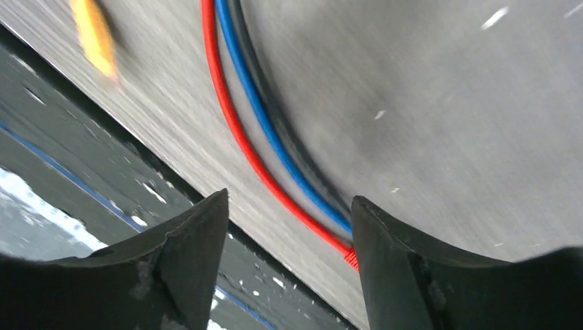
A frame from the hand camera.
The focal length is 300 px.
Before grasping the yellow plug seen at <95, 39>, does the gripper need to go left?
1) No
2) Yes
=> 2) Yes
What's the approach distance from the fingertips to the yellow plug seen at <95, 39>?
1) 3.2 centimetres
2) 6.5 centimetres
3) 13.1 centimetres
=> 2) 6.5 centimetres
